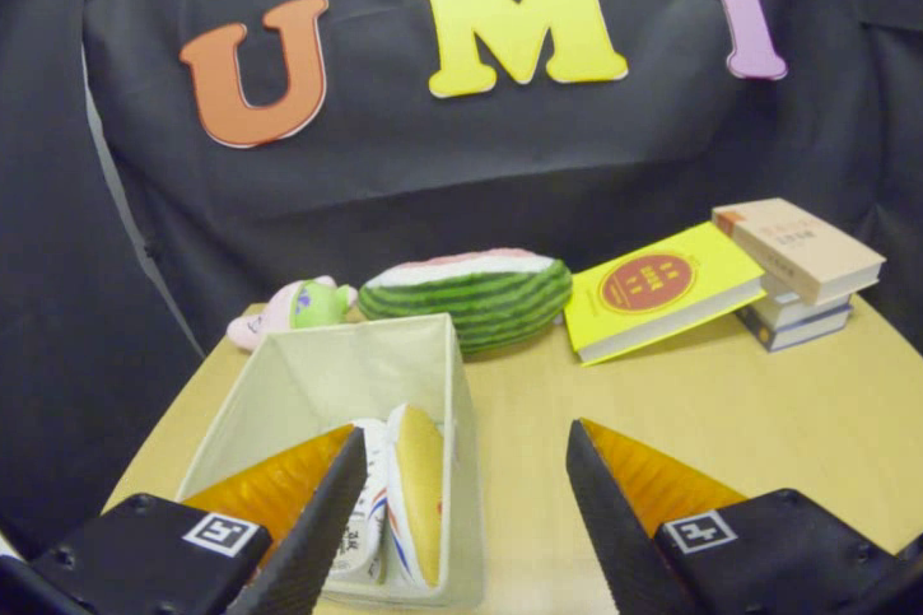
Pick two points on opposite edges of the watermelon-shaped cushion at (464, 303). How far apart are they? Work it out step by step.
Real size ≈ 27.5 cm
Endpoints: (370, 318), (570, 287)
Size in the image = √((570 - 370)² + (318 - 287)²) = 202 px
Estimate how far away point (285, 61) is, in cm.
61.9
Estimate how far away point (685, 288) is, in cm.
47.3
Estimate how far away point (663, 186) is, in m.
0.699
